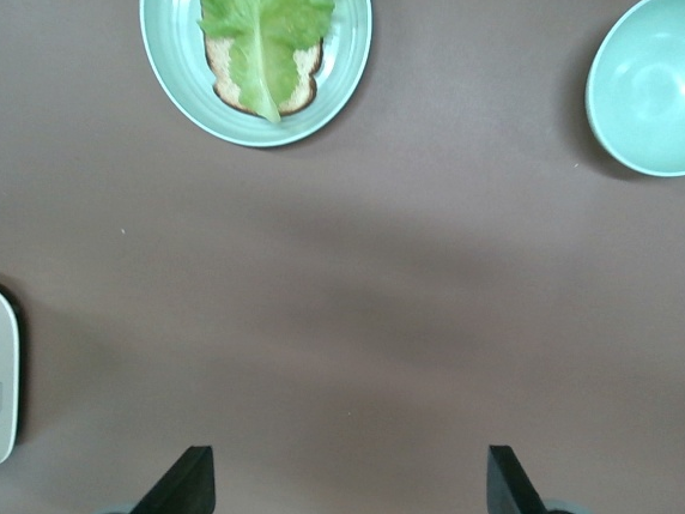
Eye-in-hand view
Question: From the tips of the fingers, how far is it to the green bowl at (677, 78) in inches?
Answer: 15.9 inches

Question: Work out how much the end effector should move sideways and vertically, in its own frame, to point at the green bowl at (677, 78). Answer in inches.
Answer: right by 10.0 inches, up by 8.2 inches

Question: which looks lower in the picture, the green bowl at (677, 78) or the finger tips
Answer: the finger tips

